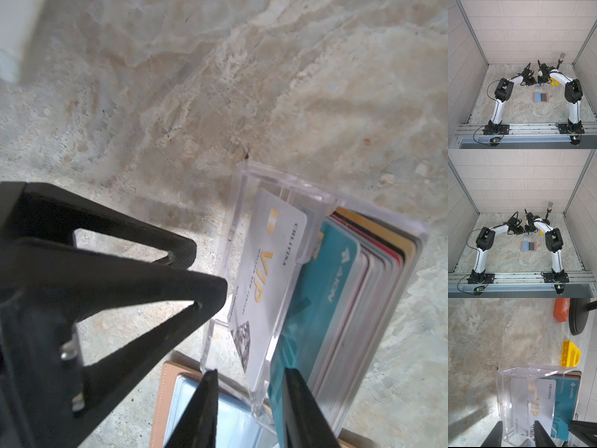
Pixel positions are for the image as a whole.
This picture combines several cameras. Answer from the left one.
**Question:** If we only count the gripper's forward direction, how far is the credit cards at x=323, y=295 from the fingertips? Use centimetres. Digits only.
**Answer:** 1.2

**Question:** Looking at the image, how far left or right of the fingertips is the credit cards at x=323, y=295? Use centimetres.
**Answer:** 2.8 right

